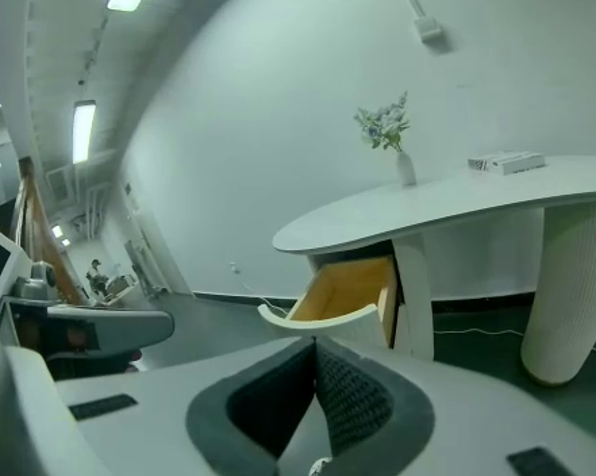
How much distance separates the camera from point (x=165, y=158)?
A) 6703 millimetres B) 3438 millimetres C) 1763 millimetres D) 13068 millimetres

C

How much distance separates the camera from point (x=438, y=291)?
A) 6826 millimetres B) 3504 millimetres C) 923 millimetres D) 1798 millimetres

C

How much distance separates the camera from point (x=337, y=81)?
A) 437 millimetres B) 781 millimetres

B

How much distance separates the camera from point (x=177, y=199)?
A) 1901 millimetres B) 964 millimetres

A

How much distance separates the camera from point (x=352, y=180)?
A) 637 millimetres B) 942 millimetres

B

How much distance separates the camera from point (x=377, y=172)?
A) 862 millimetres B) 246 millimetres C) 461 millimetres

A

